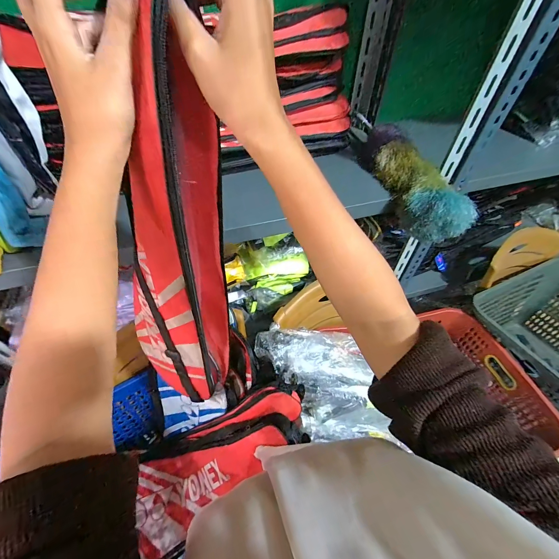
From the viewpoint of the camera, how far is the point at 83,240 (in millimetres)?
208

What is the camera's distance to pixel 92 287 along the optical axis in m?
0.214

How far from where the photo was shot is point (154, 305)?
0.396 m

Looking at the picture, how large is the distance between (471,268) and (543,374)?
49.1cm

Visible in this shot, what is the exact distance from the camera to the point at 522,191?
1.274m

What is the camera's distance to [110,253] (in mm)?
231

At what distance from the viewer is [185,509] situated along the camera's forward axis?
68.9 centimetres

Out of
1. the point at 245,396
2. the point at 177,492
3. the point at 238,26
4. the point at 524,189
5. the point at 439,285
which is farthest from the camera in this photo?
the point at 524,189

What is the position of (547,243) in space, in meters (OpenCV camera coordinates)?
(1.031, -0.139, 1.052)

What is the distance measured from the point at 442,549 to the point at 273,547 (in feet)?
0.352

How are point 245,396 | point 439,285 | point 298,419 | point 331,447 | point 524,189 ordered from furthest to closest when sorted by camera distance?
point 524,189 > point 439,285 > point 245,396 > point 298,419 > point 331,447

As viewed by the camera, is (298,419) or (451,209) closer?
(451,209)

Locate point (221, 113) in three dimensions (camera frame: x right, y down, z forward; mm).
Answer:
(-43, -122, 200)

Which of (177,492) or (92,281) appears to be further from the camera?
(177,492)

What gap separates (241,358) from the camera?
2.045ft

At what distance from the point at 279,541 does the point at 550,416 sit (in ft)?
2.978

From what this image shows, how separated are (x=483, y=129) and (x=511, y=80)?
3.25 inches

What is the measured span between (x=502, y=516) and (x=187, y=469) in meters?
0.780

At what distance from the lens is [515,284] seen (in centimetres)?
116.6

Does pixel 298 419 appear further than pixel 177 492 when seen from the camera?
No

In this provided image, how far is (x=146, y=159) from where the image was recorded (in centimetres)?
23.1

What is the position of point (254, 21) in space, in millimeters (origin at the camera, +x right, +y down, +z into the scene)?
(-16, -162, 172)

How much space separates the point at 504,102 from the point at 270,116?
0.573m
